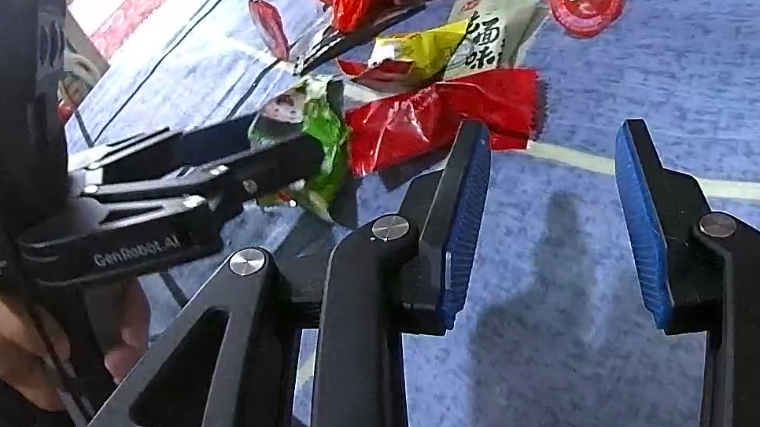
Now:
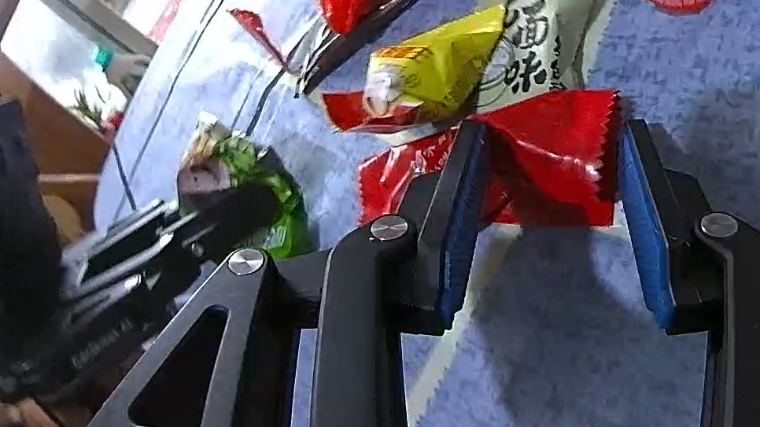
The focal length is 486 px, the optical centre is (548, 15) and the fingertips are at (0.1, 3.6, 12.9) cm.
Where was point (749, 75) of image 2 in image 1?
[617, 71]
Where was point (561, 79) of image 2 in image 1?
[502, 64]
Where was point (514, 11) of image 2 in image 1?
[476, 24]
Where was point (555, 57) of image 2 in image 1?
[501, 50]
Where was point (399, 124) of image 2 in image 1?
[398, 72]
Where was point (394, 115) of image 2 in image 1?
[397, 65]
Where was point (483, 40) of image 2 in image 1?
[453, 37]
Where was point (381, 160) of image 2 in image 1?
[367, 106]
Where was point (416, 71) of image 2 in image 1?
[411, 44]
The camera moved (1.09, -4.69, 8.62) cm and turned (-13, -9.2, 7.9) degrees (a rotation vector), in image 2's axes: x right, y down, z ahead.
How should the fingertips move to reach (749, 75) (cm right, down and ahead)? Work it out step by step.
Match in image 1: (617, 71)
Lens distortion: small
Without the rotation = (617, 71) rotated by (13, 9.2, -7.9) degrees = (699, -56)
Shift in y = -56 − 75 = -131 px
Pixels from centre = -56 − 15 = -71 px
Depth = (focal length × move down − pixels from centre × move ahead) ÷ shift = (486 × (-4.69) − (-71) × 8.62) ÷ (-131) = (-2279.34 − (-612.02)) ÷ (-131) = -1667.32 ÷ (-131) = 12.7 cm
Right of the camera ≈ 5.6 cm
Down from the camera ≈ 1.7 cm
Offset = (right, down, depth) − fingertips = (5.6, 1.7, 12.7) − (0.1, 3.6, 12.9) = (5.5, -1.9, -0.2) cm
Between the fingers? no
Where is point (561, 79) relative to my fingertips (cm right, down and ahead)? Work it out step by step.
Match in image 1: (502, 64)
Lens distortion: small
Without the rotation = (502, 64) rotated by (13, 9.2, -7.9) degrees = (580, -46)
Shift in y = -46 − 79 = -125 px
Pixels from centre = -46 − 15 = -61 px
Depth = (focal length × move down − pixels from centre × move ahead) ÷ shift = (486 × (-4.69) − (-61) × 8.62) ÷ (-125) = (-2279.34 − (-525.82)) ÷ (-125) = -1753.52 ÷ (-125) = 14.0 cm
Right of the camera = (x − centre x) × depth ÷ focal length = (561 − 548) × 14.0 ÷ 486 = 0.4 cm
Down from the camera = (y − centre y) × depth ÷ focal length = (79 − 15) × 14.0 ÷ 486 = 1.8 cm
Offset = (right, down, depth) − fingertips = (0.4, 1.8, 14.0) − (0.1, 3.6, 12.9) = (0.3, -1.8, 1.1) cm
Between the fingers? no
